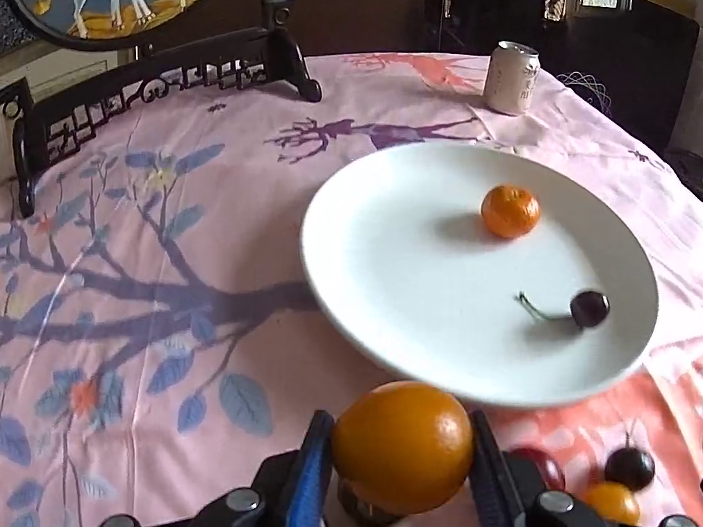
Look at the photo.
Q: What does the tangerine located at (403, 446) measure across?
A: 3.6 cm
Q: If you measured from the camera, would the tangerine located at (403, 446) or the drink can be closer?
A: the tangerine
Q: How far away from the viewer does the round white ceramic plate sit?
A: 29.2 cm
